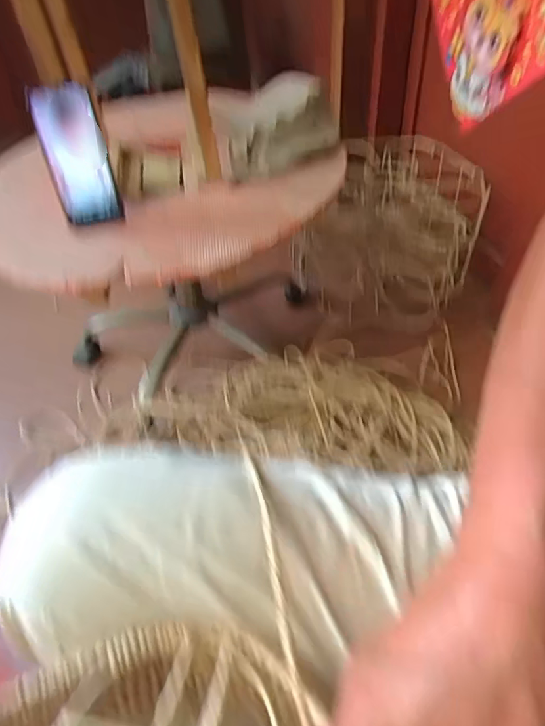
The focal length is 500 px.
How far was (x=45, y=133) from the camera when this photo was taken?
0.592 meters

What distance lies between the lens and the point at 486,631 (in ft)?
0.640

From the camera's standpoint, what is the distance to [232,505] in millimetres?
292

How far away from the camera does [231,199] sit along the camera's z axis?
67.8 centimetres

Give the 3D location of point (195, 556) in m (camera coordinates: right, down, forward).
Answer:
(-0.041, 0.104, 0.268)

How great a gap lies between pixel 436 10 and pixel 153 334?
34.26 inches

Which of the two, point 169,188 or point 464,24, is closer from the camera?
point 169,188

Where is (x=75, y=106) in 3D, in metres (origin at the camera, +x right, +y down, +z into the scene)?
(-0.228, -0.296, 0.576)

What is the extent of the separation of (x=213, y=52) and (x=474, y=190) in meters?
0.955

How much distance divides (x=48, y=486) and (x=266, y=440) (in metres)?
0.494

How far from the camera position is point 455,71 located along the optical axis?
3.284 feet

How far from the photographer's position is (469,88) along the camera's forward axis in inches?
38.71

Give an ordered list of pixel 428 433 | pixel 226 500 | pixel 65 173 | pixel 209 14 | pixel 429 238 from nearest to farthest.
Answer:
pixel 226 500 → pixel 65 173 → pixel 428 433 → pixel 429 238 → pixel 209 14

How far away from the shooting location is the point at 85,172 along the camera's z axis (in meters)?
0.616

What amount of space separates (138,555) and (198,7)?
1439 millimetres

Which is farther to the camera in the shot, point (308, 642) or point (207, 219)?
point (207, 219)

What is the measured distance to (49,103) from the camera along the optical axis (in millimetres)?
572

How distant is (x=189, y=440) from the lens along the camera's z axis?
0.824 meters

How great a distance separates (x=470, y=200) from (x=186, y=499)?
91.5cm

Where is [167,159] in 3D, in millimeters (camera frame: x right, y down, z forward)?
(-162, -313, 768)

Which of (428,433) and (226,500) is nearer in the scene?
(226,500)

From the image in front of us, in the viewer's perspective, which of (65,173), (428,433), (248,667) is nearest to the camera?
(248,667)

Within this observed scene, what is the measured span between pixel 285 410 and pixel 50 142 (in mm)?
525
